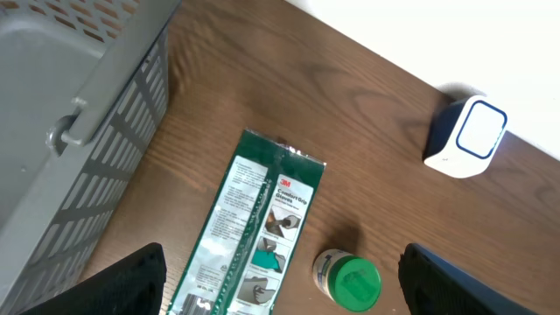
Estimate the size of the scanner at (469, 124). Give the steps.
Physical span ≈ 14.3 cm
Endpoints: (448, 175), (481, 96)
Span in the image = √((481 − 448)² + (175 − 96)²) = 86 px
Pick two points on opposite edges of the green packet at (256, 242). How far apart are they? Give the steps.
Physical span ≈ 13.4 cm
Endpoints: (206, 221), (291, 257)
Span in the image = √((291 − 206)² + (257 − 221)²) = 92 px
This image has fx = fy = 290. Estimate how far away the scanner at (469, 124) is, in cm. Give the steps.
Distance = focal length × physical span / span in the image = 290 × 14.3 / 86 = 48.2 cm
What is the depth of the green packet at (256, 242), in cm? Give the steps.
Distance = focal length × physical span / span in the image = 290 × 13.4 / 92 = 42.2 cm
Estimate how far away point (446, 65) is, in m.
0.485
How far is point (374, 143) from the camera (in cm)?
49.3
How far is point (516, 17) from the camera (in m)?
0.368
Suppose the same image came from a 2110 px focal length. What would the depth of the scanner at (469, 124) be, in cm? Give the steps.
Distance = focal length × physical span / span in the image = 2110 × 14.3 / 86 = 350.8 cm
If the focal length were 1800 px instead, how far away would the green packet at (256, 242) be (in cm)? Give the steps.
Distance = focal length × physical span / span in the image = 1800 × 13.4 / 92 = 262.2 cm
